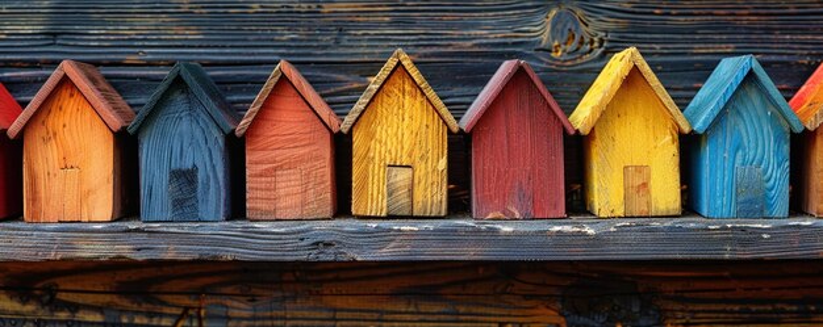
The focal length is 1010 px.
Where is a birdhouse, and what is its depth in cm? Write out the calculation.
Pixel: (630, 141)
Edge pixels: (622, 51), (636, 216)
Apparent size = sqrt((636 - 622)^2 + (216 - 51)^2) = 166 px
Actual size ≈ 11.3 cm
Depth = focal length * actual size / apparent size = 1010 * 11.3 / 166 = 68.8 cm
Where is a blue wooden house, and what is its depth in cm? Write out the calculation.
Pixel: (740, 143)
Edge pixels: (739, 57), (740, 216)
Apparent size = sqrt((740 - 739)^2 + (216 - 57)^2) = 159 px
Actual size ≈ 10.9 cm
Depth = focal length * actual size / apparent size = 1010 * 10.9 / 159 = 69.2 cm
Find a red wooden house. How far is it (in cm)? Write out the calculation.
Pixel: (517, 147)
Edge pixels: (512, 61), (519, 217)
Apparent size = sqrt((519 - 512)^2 + (217 - 61)^2) = 156 px
Actual size ≈ 10.7 cm
Depth = focal length * actual size / apparent size = 1010 * 10.7 / 156 = 69.3 cm
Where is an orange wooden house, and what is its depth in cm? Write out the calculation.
Pixel: (399, 145)
Edge pixels: (399, 49), (399, 214)
Apparent size = 214 - 49 = 165 px
Actual size ≈ 11.3 cm
Depth = focal length * actual size / apparent size = 1010 * 11.3 / 165 = 69.2 cm
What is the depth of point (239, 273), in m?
0.788
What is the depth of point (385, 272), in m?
0.787
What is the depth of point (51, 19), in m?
0.795
